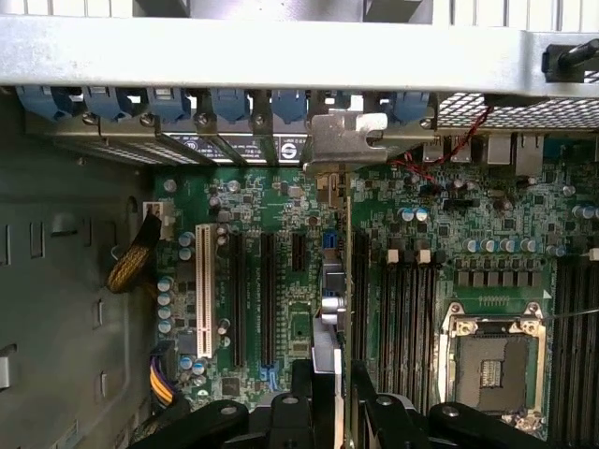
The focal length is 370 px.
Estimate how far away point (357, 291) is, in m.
0.25
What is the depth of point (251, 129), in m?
0.14
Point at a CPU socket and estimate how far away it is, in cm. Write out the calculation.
Pixel: (491, 360)
Endpoints: (438, 363), (544, 368)
Size in pixels = √((544 − 438)² + (368 − 363)²) = 106 px
Real size ≈ 7.7 cm
Distance = focal length × real size ÷ size in pixels = 370 × 7.7 ÷ 106 = 26.9 cm
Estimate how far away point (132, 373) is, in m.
0.22
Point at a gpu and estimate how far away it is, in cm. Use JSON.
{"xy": [336, 323], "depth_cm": 13.6}
